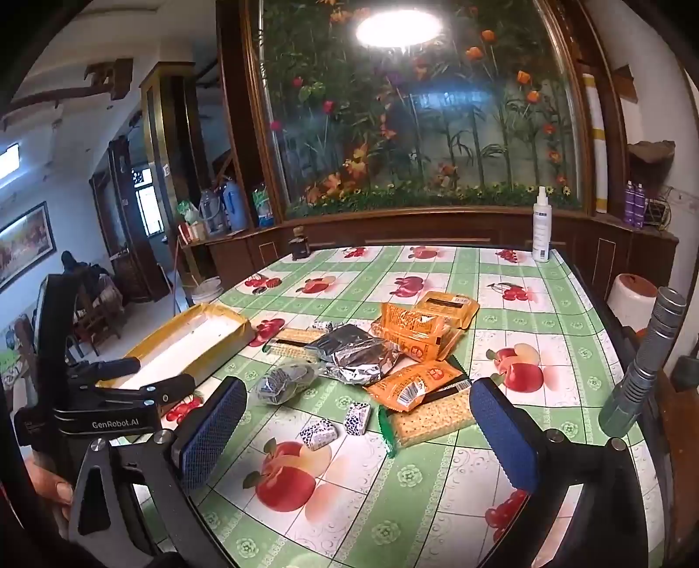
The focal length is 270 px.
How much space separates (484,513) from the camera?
0.474ft

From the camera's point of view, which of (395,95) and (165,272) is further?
(165,272)

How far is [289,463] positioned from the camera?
0.221 meters

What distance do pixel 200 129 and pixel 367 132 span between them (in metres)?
1.733

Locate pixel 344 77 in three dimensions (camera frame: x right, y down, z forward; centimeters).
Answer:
(-6.7, -117.8, 105.5)

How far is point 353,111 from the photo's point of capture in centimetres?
115.4

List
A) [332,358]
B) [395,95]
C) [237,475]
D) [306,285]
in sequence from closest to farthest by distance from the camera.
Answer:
[237,475] < [332,358] < [306,285] < [395,95]

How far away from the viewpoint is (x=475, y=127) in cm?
102.1

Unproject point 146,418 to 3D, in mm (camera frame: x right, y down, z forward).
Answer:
(-123, 69, 110)

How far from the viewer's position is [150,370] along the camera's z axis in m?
0.382

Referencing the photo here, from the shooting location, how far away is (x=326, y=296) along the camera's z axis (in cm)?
52.9

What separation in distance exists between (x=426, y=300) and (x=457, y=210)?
94.6 cm

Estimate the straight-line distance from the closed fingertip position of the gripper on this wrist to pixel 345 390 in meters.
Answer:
0.186

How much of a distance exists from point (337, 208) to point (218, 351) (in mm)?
1246

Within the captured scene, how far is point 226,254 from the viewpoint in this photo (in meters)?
1.689

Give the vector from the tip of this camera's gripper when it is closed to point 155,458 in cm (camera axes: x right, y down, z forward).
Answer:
(-6.0, 1.0, -7.7)

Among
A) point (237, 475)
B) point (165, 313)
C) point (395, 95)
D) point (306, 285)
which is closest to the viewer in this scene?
point (237, 475)

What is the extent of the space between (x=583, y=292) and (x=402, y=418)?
0.393 meters

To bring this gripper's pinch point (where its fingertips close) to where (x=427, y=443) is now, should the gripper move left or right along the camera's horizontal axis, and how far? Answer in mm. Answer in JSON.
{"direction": "right", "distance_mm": 65}

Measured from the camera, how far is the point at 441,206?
123.7 cm

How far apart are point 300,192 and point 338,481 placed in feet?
5.283

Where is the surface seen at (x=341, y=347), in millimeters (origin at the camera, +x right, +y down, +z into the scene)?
(-17, 50, 292)

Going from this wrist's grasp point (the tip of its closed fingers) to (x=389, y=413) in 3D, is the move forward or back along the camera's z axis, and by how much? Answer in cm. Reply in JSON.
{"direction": "forward", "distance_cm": 11.4}

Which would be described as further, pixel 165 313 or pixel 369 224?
pixel 165 313

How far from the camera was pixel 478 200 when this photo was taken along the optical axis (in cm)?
116.0

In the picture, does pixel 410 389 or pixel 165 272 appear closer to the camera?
pixel 410 389

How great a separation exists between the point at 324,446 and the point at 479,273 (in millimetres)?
440
